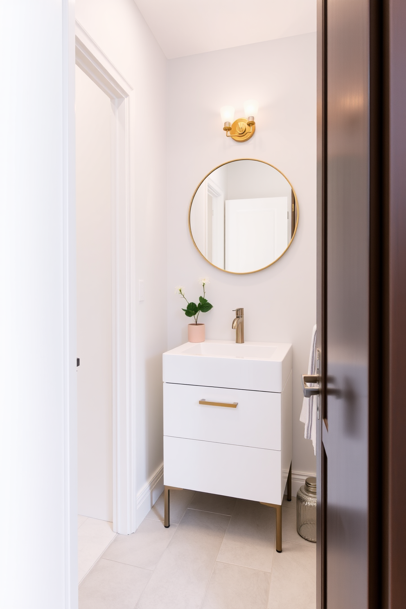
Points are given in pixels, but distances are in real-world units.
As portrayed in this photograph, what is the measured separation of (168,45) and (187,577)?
2750 mm

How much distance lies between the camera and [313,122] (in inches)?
82.6

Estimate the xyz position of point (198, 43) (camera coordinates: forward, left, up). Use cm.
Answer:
(220, 3, 153)

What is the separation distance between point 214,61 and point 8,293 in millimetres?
2135

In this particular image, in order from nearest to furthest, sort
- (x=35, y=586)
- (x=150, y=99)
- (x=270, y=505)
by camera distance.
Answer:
(x=35, y=586) → (x=270, y=505) → (x=150, y=99)

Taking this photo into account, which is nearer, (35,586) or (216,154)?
(35,586)

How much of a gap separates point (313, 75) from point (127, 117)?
3.55ft

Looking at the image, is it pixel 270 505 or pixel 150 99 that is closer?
pixel 270 505

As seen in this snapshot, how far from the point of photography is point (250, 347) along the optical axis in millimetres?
2141

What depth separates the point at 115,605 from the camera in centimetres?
142

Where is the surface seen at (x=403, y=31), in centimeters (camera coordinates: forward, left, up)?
(28, -15, 20)

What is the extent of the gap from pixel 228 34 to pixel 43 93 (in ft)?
5.55

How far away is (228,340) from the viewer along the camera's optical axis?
2.30 m

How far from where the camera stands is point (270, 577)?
157cm

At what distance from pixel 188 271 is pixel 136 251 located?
0.52 meters

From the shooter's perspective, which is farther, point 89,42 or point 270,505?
point 270,505

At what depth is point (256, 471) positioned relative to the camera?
1751 millimetres

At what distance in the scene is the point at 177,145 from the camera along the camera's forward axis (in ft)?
7.77

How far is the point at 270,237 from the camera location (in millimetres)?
2209

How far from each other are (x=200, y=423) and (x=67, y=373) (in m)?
1.01

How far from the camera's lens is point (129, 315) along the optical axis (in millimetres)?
1843

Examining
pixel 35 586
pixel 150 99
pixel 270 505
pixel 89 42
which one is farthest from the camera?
pixel 150 99

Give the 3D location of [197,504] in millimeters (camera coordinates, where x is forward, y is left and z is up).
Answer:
(2109, 31, -1123)
